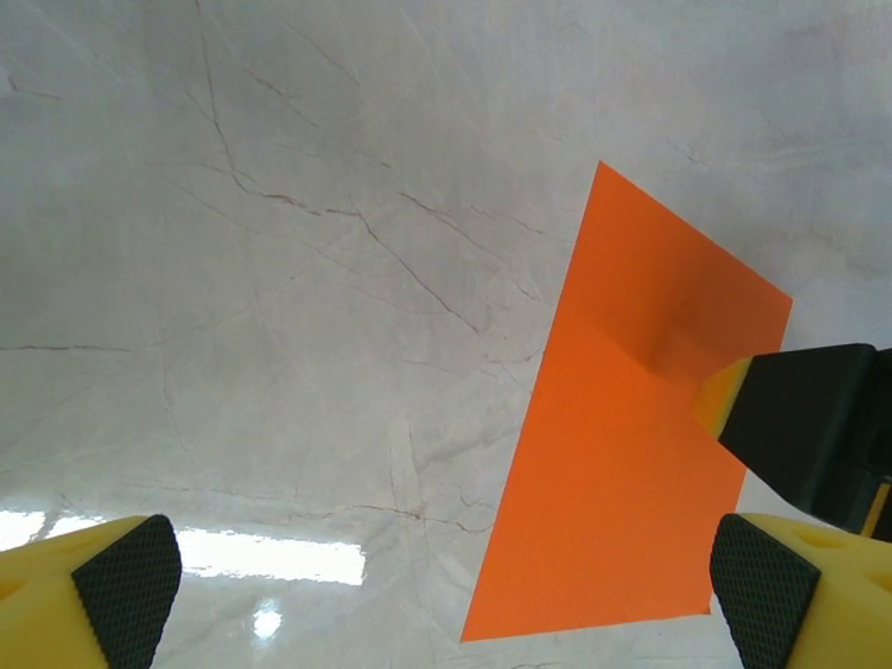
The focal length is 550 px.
Along the approach direction, how far is the orange paper sheet at pixel <620, 488> past the fingertips?
=> It's 5.1 inches.
With respect to the gripper, is the orange paper sheet at pixel <620, 488> located on the left or on the right?
=> Pretty sure it's right.
